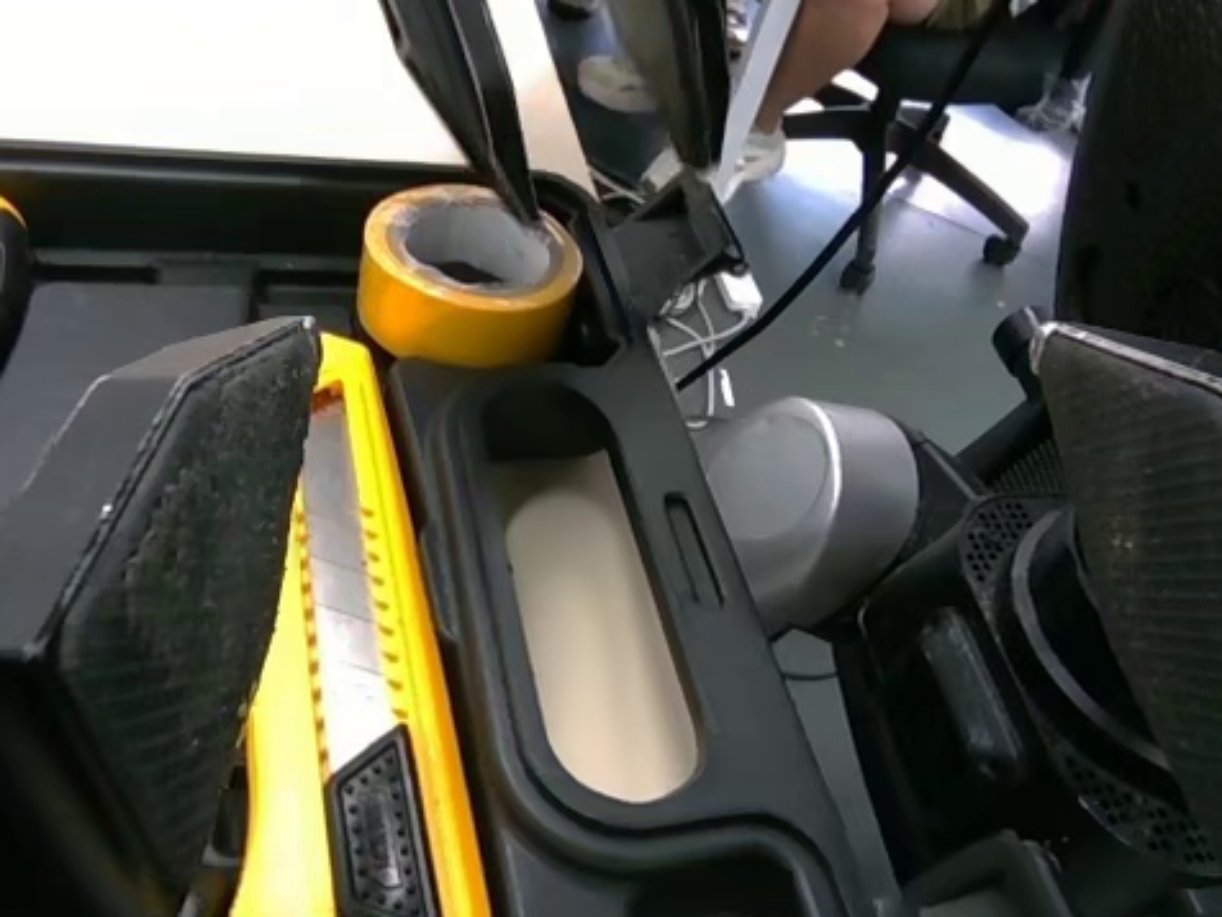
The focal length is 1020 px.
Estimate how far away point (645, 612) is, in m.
0.202
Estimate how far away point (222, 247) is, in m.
0.234
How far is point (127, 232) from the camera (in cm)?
22.5
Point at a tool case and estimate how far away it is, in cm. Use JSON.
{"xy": [147, 263], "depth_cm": 22.8}
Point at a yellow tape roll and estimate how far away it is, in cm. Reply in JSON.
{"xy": [465, 288], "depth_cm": 21.3}
